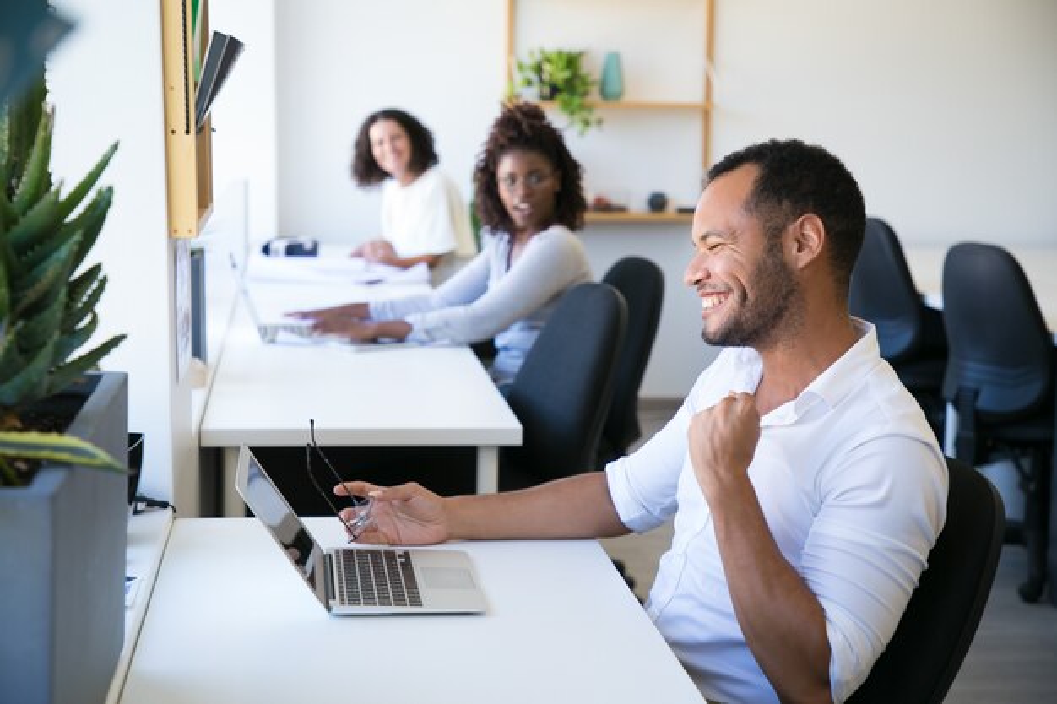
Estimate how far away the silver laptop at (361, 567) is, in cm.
163.1
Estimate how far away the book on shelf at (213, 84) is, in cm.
203.3
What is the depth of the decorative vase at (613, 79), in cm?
572.3
